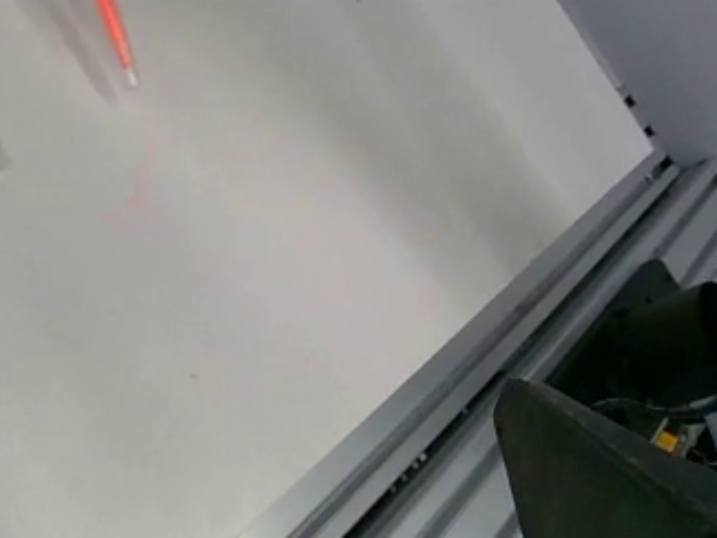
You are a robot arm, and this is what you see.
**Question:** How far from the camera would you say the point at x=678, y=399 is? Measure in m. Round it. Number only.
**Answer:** 0.50

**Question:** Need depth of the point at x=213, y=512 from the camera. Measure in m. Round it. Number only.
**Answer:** 0.32

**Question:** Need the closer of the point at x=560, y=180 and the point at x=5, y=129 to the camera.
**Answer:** point at x=5, y=129

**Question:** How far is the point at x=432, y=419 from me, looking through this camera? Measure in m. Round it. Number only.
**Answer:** 0.42

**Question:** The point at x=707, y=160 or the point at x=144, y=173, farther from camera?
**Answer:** point at x=707, y=160

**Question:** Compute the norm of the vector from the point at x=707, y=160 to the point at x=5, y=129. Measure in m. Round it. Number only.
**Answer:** 0.63

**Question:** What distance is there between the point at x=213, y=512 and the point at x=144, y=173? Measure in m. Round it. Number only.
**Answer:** 0.14

